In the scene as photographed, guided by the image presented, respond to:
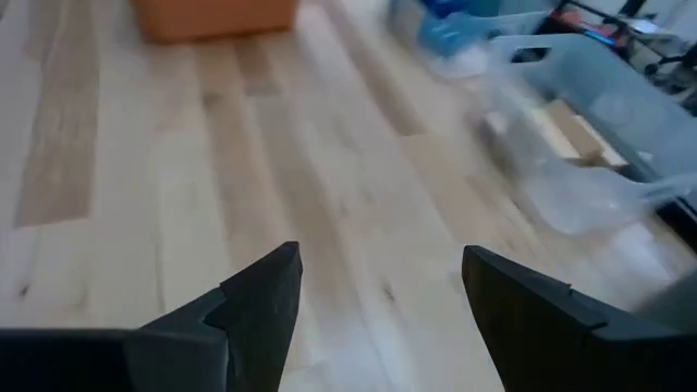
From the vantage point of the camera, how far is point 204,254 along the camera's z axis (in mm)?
249

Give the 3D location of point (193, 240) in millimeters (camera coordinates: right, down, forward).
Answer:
(-116, 29, 254)

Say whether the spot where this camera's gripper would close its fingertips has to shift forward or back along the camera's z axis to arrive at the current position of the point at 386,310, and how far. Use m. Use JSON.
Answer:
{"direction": "forward", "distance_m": 0.138}

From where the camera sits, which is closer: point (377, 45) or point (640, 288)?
point (640, 288)

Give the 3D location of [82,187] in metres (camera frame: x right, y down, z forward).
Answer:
(-0.204, -0.009, 0.263)

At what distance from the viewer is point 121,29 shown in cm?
38.3

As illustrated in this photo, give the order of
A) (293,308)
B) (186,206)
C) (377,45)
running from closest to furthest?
(293,308) → (186,206) → (377,45)

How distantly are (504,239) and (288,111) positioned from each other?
0.23 m

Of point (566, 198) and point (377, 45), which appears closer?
point (566, 198)

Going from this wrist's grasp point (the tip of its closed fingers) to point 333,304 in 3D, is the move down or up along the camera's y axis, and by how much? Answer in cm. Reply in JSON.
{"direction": "down", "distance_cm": 5.3}

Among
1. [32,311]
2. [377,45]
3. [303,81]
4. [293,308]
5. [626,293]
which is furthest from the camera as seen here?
[377,45]

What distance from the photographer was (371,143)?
13.55 inches

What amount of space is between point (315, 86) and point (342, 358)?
0.898 feet

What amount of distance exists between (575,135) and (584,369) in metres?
0.38

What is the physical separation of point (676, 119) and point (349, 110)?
304mm

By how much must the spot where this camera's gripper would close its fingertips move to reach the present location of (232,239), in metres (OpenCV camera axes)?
(-0.100, 0.010, 0.150)

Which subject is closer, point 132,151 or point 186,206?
point 186,206

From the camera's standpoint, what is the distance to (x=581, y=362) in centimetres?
6.1

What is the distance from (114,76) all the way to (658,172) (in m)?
0.54

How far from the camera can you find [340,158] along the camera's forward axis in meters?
0.33

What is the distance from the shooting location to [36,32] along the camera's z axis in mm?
356

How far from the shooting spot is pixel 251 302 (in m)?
0.07

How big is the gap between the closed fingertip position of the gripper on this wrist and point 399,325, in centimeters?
15.0

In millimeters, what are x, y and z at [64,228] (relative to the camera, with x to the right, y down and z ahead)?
(-200, 19, 242)

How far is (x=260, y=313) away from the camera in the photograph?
7.2cm

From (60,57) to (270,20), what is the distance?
0.702 feet

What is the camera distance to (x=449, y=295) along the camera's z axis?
26.2cm
